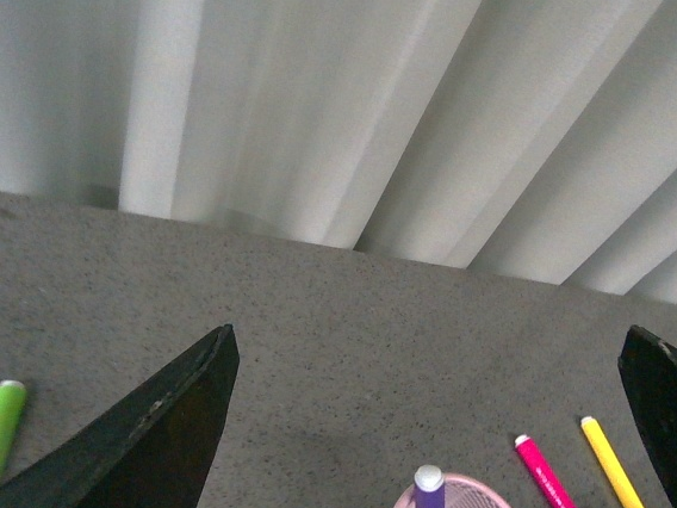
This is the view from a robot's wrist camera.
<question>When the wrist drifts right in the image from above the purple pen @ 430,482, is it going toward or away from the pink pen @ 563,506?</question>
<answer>Toward.</answer>
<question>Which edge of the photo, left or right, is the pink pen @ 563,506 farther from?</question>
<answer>Left.</answer>
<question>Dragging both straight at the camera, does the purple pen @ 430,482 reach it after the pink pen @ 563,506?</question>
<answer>No.</answer>
